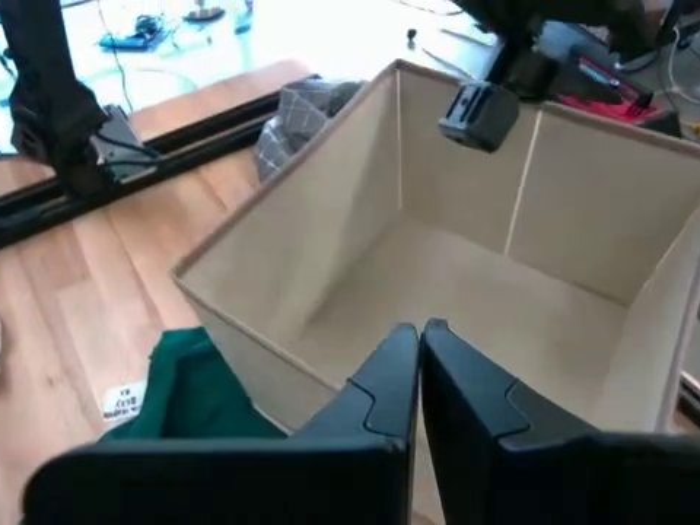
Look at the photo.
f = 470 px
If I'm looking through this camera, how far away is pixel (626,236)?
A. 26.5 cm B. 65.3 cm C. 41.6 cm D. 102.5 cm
C
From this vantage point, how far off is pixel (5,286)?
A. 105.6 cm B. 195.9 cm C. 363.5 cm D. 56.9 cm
D
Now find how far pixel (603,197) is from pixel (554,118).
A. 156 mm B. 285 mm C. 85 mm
C
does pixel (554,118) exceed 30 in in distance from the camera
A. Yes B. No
B
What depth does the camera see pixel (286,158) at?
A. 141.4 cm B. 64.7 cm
B
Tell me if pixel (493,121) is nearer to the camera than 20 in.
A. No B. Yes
B
